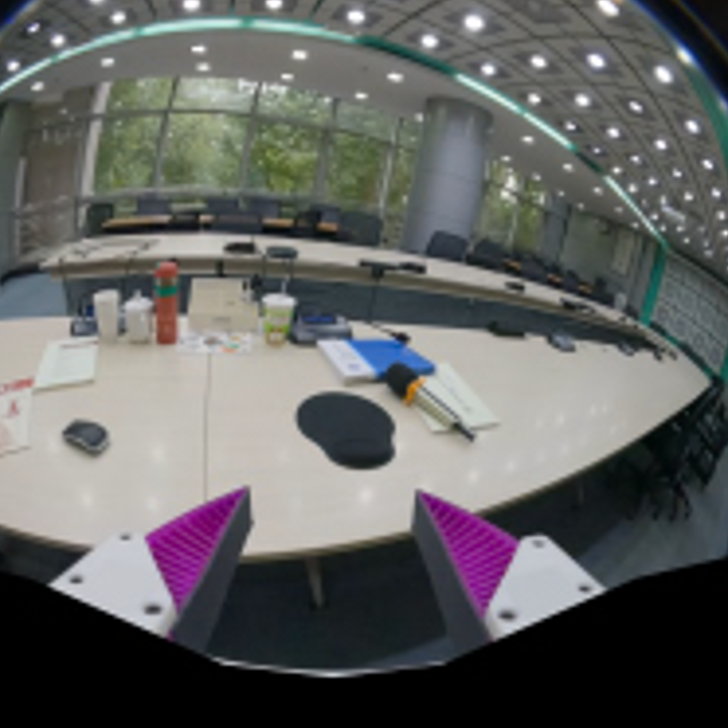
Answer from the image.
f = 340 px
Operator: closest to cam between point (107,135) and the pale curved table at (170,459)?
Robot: Should be the pale curved table at (170,459).
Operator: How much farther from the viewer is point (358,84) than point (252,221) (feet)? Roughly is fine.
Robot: Roughly 3 feet farther from the camera.
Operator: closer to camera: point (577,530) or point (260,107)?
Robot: Point (577,530), by the look of it.
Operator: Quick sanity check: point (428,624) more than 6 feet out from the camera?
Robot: no
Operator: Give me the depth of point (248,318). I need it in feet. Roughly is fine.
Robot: Estimated at 3 feet.
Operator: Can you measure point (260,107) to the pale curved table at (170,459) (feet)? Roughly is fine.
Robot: About 19 feet, straight-line.
